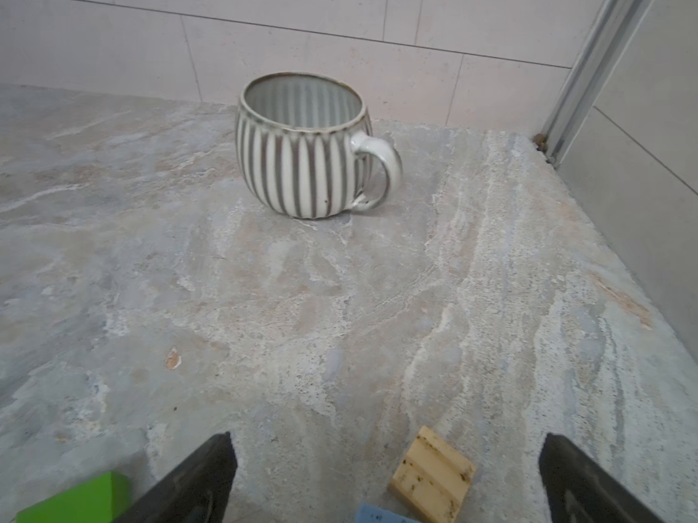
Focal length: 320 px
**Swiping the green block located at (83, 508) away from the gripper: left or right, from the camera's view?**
Left.

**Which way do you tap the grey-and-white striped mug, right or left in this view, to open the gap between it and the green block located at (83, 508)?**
Right.

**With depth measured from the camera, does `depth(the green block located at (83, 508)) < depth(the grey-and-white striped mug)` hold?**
Yes.

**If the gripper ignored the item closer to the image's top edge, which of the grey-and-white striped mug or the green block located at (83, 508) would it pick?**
The green block.

